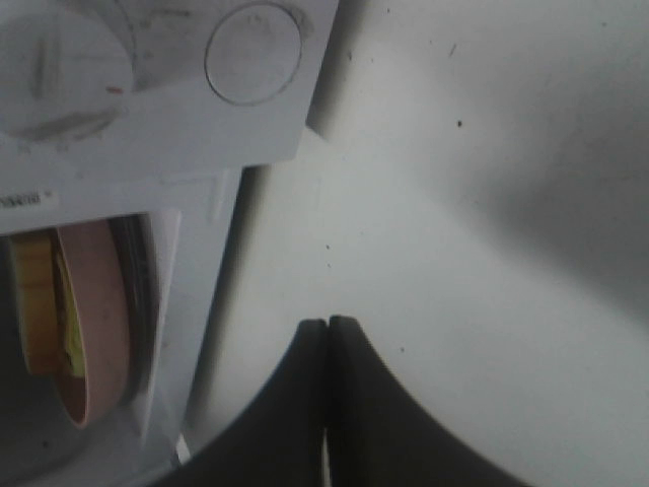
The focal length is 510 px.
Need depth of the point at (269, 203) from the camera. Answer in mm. ~271 millimetres
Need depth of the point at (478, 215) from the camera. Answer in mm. ~163 millimetres
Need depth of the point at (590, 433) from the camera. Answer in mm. ~145 millimetres
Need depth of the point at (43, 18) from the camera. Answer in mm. ~114 millimetres
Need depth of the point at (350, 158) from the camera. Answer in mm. ~210 millimetres
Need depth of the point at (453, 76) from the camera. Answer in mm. ~162 millimetres
